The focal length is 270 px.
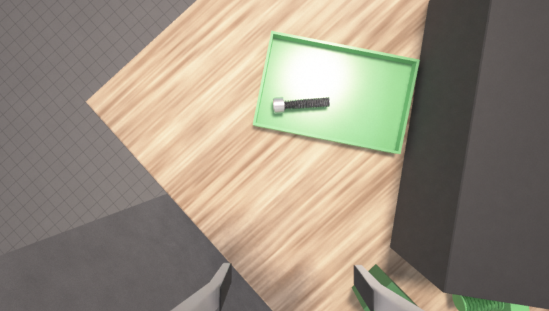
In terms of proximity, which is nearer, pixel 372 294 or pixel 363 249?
pixel 372 294

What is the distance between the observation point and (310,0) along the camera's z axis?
0.271 m

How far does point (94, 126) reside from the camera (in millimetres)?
1180

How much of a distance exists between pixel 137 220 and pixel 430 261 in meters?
0.824

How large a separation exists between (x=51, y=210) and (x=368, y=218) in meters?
1.421

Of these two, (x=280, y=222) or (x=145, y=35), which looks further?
(x=145, y=35)

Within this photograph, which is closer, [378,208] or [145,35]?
[378,208]

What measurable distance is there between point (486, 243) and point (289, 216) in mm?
157

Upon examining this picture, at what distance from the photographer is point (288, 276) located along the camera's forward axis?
0.274 metres

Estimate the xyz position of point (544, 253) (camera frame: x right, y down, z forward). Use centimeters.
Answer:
(18.1, 6.6, 18.2)

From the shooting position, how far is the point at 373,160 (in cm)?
27.2

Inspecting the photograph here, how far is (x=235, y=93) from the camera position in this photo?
27.3cm

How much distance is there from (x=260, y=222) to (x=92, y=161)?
1199 millimetres

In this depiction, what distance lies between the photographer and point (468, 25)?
0.200m

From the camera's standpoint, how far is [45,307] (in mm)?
448

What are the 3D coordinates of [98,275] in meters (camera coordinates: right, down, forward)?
(-0.371, 0.254, 0.573)

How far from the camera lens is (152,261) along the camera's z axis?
29.21 inches

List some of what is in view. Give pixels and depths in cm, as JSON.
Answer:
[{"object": "box", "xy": [483, 151], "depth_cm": 18.1}, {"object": "bolt", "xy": [299, 104], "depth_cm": 25.8}, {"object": "tray", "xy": [350, 86], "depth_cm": 26.8}]
